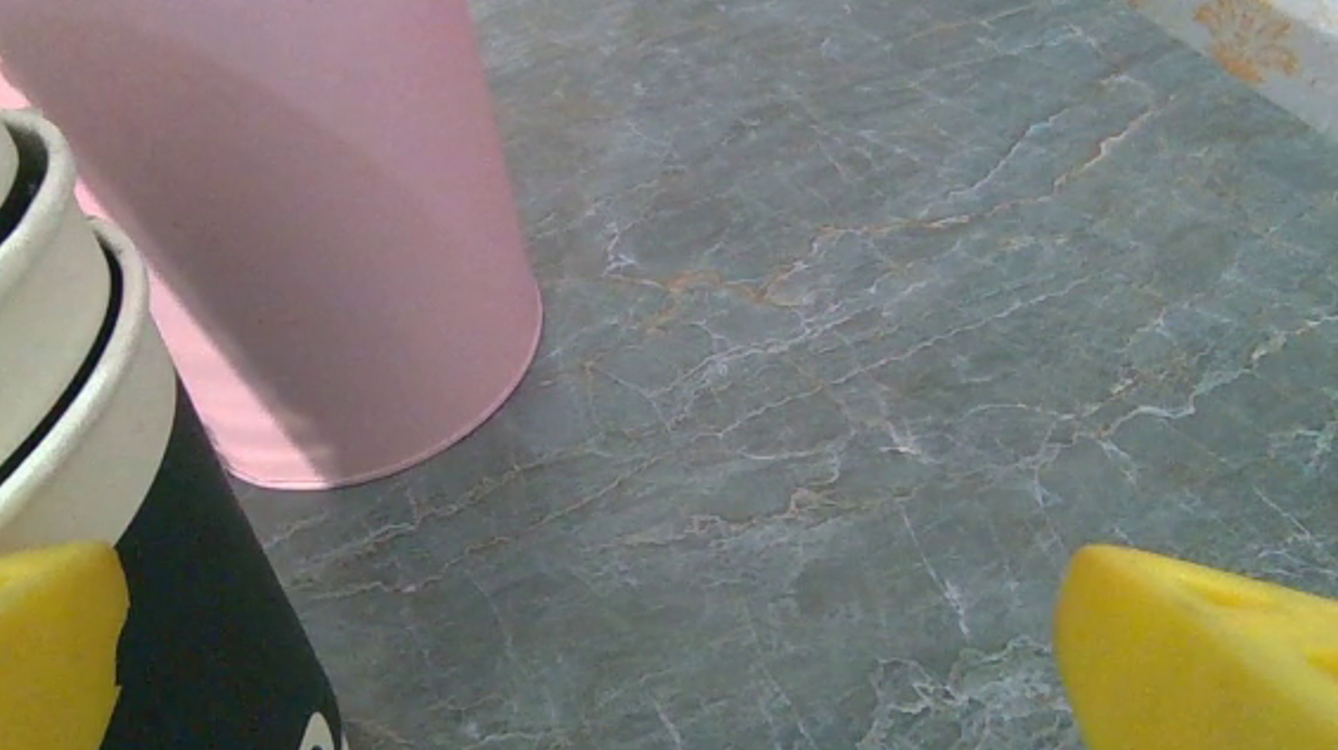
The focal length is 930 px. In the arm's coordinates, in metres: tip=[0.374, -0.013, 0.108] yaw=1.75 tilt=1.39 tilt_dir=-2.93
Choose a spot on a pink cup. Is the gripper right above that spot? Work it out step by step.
Pink cup: pixel (275, 136)
Where the gripper would land: below the picture
Error right in the picture ≈ -0.059 m
Error up in the picture ≈ 0.098 m
Picture right, in the arm's axes = (cos(yaw), sin(yaw)) = (cos(1.75), sin(1.75)) = (-0.178, 0.984)
Picture up, in the arm's axes = (-sin(yaw), cos(yaw)) = (-0.984, -0.178)
Move = error right * picture right + error up * picture up = -0.059 * (-0.178, 0.984) + 0.098 * (-0.984, -0.178) = (-0.086, -0.075) m
Goal = tip + move = (0.374, -0.013) + (-0.086, -0.075) = (0.288, -0.088) m
Distance to move = sqrt((-0.086)^2 + (-0.075)^2) = 0.114 m
Lined up (within 0.02 m)? 0.114 >= 0.02, so no
